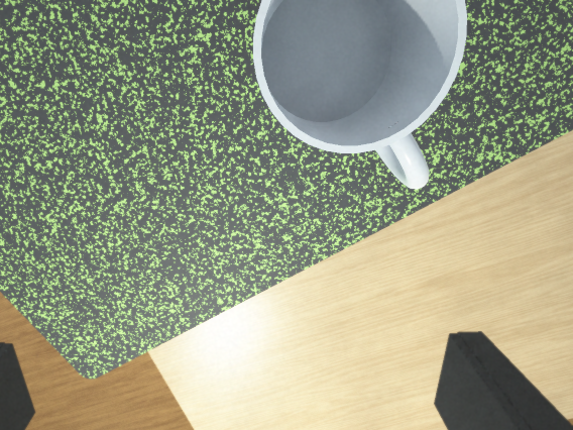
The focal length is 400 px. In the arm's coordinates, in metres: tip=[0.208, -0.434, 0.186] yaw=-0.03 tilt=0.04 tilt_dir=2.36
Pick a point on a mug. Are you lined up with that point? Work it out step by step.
Mug: at (359, 73)
Going straight down, the gripper lands at: (251, 169)
Error right in the picture ~ 0.061 m
Error up in the picture ~ 0.054 m
Picture right, in the arm's axes = (cos(yaw), sin(yaw)) = (cos(-0.03), sin(-0.03)) = (1.000, -0.030)
Picture up, in the arm's axes = (-sin(yaw), cos(yaw)) = (0.030, 1.000)
Move = error right * picture right + error up * picture up = 0.061 * (1.000, -0.030) + 0.054 * (0.030, 1.000) = (0.063, 0.052) m
Goal = tip + move = (0.208, -0.434) + (0.063, 0.052) = (0.271, -0.382) m
Length of the move = sqrt(0.063**2 + 0.052**2) = 0.082 m
Lined up (within 0.02 m)? 0.082 >= 0.02, so no
